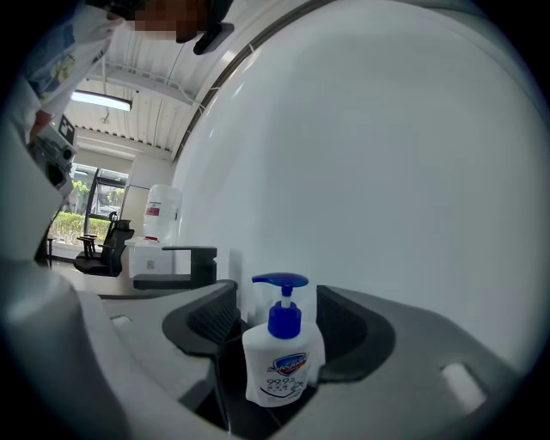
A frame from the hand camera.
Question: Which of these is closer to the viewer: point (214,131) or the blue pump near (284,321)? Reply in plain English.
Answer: The blue pump near (284,321) is nearer the lens.

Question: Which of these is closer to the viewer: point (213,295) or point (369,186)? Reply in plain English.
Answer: Point (213,295) is nearer the lens.

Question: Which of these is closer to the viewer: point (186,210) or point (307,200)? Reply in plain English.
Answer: Point (307,200) is nearer the lens.

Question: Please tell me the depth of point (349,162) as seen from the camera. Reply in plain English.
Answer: I'd say 0.126 m.

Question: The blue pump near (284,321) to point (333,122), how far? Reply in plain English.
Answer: approx 0.240 m

